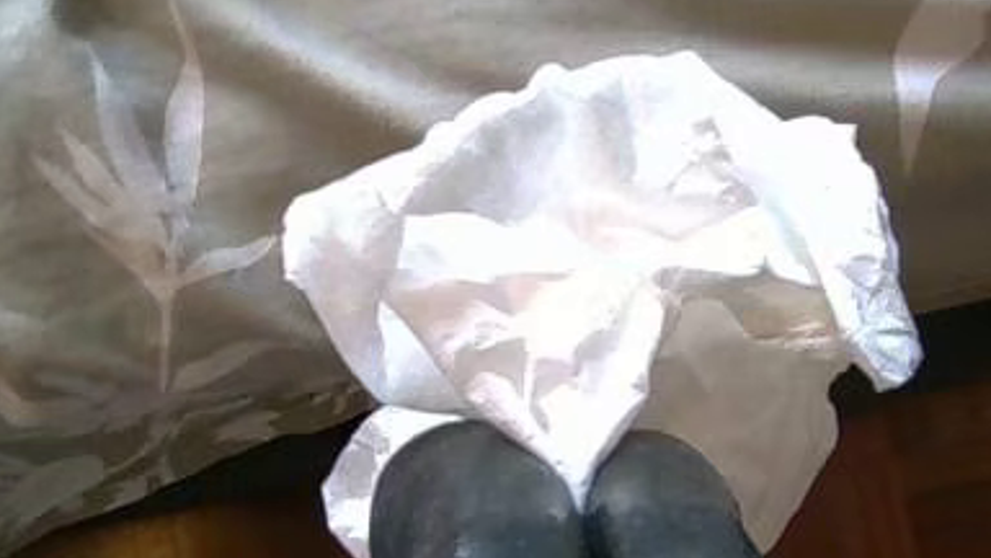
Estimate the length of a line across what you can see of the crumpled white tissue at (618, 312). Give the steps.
True size ≈ 5.8 cm
Endpoints: (344, 363), (895, 261)
Size in pixels = √((895 - 344)² + (363 - 261)²) = 560 px
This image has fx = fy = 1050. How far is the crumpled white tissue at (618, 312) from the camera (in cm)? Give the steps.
Depth = focal length · true size / size in pixels = 1050 · 5.8 / 560 = 10.9 cm
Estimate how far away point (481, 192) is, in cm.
10.9
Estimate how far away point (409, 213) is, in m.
0.11
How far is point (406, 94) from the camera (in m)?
0.25
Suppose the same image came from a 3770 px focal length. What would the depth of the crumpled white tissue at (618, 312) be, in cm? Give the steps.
Depth = focal length · true size / size in pixels = 3770 · 5.8 / 560 = 39.0 cm
